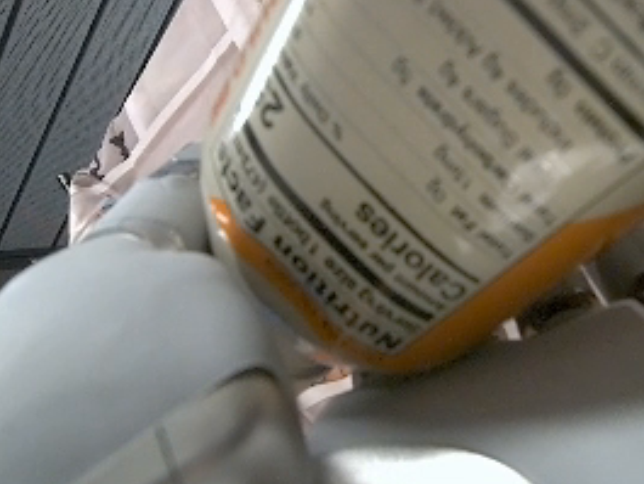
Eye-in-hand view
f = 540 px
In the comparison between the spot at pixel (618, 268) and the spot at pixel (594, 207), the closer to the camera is the spot at pixel (594, 207).
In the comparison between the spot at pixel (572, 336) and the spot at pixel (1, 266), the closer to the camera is the spot at pixel (572, 336).
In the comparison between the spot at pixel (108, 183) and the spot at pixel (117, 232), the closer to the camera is the spot at pixel (117, 232).
